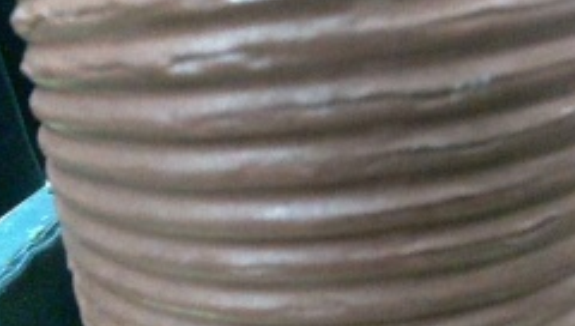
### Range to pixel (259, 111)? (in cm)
4.4 cm

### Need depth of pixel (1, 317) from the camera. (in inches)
2.6 in

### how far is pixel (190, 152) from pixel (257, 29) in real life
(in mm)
13 mm

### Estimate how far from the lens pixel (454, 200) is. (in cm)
4.6 cm

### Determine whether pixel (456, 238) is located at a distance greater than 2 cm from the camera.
yes

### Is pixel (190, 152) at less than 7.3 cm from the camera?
yes

